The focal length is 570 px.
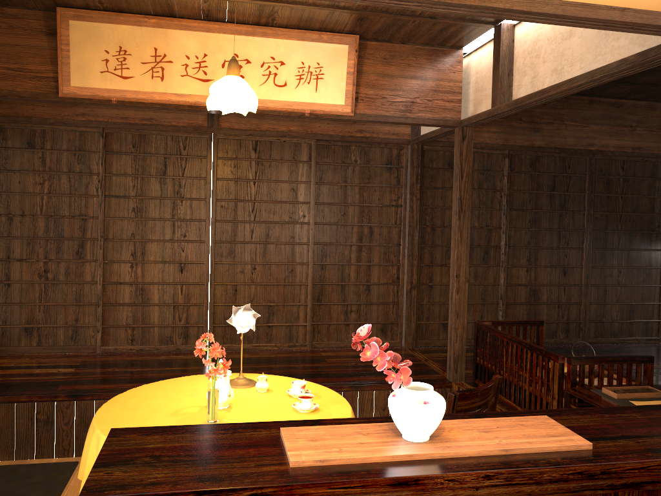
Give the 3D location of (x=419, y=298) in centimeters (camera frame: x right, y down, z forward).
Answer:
(89, 67, 572)

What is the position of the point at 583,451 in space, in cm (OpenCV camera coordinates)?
(82, 71, 186)

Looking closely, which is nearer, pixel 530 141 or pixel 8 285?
pixel 8 285

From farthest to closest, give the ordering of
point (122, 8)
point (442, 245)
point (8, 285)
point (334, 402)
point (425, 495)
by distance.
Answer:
point (442, 245), point (8, 285), point (122, 8), point (334, 402), point (425, 495)

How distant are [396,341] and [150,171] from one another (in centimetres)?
285

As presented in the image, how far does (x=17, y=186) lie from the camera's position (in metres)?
4.96

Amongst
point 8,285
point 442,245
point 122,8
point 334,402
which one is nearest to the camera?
point 334,402

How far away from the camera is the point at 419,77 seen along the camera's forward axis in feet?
14.4

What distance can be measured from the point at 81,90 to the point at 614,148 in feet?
16.9

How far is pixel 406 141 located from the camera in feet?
18.3

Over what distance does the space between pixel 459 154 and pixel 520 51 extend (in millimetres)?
924

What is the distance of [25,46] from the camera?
3.82 metres

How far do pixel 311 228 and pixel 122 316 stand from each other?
1.88 metres

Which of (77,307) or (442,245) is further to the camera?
(442,245)

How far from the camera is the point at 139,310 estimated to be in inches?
203

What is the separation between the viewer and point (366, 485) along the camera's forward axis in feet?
5.32

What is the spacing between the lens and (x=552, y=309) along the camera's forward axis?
19.6 feet

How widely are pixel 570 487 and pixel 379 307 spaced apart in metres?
3.90

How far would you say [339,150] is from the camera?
5.51 metres

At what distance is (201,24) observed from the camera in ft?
12.9

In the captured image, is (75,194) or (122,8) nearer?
(122,8)

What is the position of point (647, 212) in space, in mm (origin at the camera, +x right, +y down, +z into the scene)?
(3409, -200, 6160)

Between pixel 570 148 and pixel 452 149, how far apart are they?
1288mm
